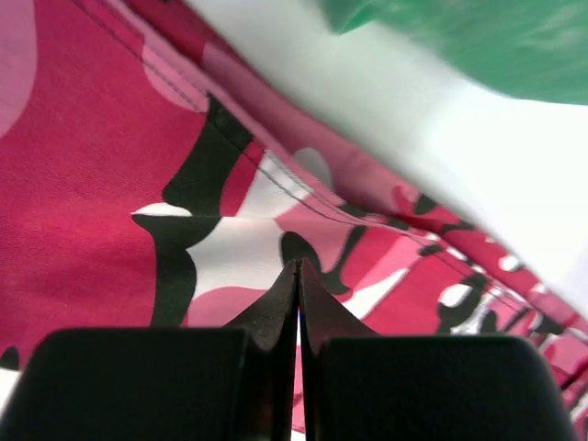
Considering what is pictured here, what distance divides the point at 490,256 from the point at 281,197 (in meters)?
0.185

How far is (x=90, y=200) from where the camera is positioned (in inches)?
6.56

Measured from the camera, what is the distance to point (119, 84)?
0.493ft

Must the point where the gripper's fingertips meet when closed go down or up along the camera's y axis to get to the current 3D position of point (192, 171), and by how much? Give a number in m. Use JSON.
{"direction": "up", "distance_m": 0.043}

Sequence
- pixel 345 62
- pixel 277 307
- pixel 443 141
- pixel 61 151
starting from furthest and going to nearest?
pixel 443 141, pixel 345 62, pixel 61 151, pixel 277 307

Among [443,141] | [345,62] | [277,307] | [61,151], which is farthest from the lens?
[443,141]

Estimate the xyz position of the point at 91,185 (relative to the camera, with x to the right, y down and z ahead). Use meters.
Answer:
(-0.095, -0.017, 0.164)

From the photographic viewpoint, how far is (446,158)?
0.762ft

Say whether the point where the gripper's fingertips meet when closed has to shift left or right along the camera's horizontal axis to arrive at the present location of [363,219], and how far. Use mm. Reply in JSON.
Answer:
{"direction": "right", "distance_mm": 41}

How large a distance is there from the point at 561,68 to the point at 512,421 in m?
0.137

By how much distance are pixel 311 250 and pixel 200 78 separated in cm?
11.6

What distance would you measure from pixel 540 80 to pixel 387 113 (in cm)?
8.2

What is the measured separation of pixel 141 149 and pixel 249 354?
0.491ft

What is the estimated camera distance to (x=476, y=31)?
0.409 feet

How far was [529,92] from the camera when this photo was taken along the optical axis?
0.143m

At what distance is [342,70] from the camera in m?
0.185

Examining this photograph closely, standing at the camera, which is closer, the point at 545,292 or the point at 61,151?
the point at 61,151

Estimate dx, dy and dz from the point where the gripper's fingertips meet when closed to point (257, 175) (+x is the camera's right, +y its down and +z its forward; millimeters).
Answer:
(-20, -43, 40)

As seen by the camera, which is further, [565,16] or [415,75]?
[415,75]

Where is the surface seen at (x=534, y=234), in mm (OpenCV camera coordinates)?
(196, 11, 297)

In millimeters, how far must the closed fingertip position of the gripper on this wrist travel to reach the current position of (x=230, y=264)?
71

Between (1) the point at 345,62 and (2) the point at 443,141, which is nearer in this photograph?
(1) the point at 345,62

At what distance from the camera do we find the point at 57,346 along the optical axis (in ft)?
0.109

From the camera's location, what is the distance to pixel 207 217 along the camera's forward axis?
19.0 centimetres

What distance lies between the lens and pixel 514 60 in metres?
0.129

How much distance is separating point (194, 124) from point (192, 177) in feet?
0.085

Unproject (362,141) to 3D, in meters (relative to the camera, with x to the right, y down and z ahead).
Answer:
(0.036, -0.046, 0.206)
